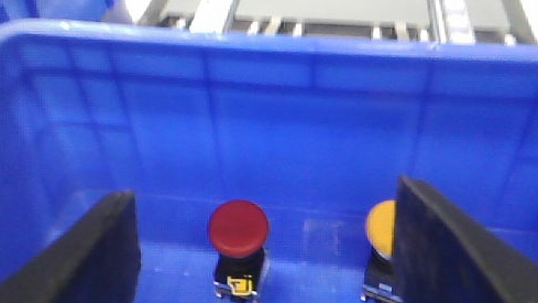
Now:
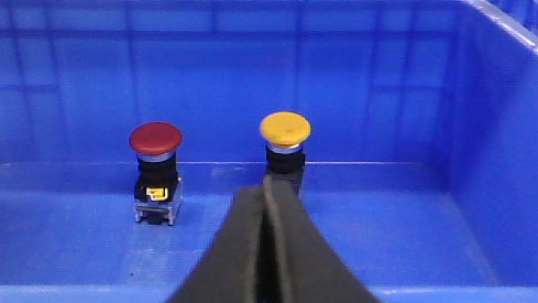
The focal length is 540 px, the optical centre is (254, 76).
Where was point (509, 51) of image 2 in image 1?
out of view
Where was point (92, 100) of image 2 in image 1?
[169, 142]
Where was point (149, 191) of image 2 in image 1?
[230, 280]
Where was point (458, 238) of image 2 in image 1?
out of view
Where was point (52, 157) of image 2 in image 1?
[128, 186]
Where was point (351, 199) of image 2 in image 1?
hidden
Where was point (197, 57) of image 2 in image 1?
[291, 111]
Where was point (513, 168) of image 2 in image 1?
out of view
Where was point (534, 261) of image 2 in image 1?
out of view
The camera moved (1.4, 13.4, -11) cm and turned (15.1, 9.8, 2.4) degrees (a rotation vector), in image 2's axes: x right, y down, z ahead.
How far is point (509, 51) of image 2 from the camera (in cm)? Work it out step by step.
In image 1: out of view, so can't triangulate
Estimated depth: about 37.0 cm
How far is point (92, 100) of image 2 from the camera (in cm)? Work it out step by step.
In image 1: (169, 142)
Lens distortion: small
Corrected for the turn = (169, 142) rotated by (-15.1, -9.8, -2.4) degrees = (66, 308)
Parallax in y = 308 - 100 = 208 px
Pixels from centre = 308 - 76 = 232 px
Depth = (focal length * move down - pixels from centre * move ahead) / parallax = (540 * 13.4 - 232 * (-11)) / 208 = (7236 - (-2552)) / 208 = 9788 / 208 = 47.1 cm
